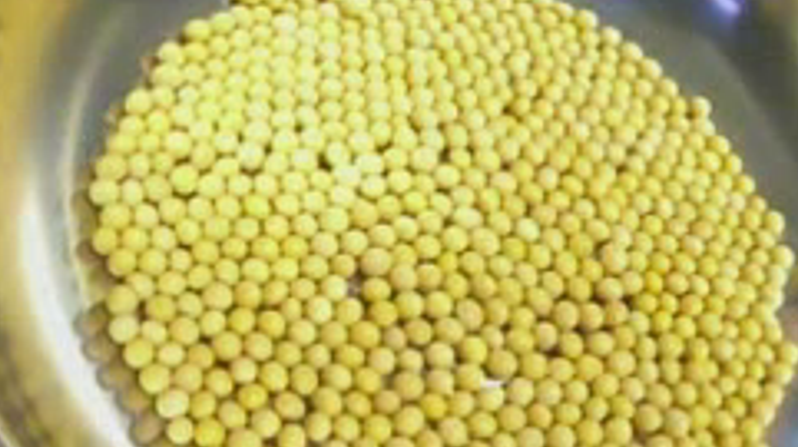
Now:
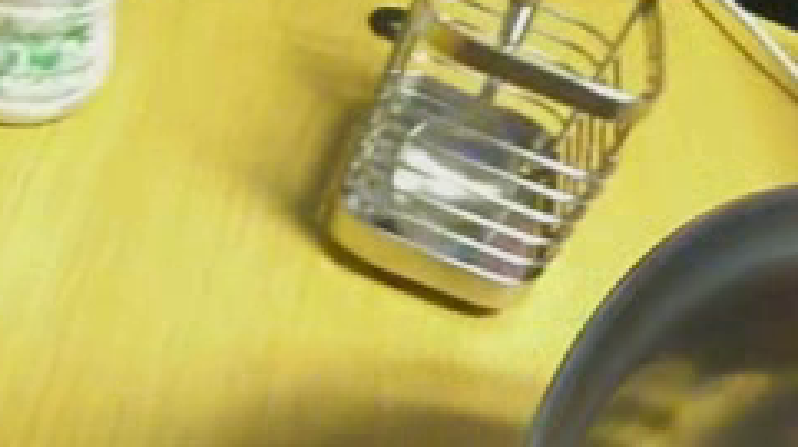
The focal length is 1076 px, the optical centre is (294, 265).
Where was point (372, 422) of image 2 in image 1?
out of view
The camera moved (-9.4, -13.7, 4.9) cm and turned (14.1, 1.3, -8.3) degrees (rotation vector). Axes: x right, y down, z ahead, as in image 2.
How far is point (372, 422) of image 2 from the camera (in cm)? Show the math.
Match in image 1: out of view, so can't triangulate
Depth ≈ 30.3 cm
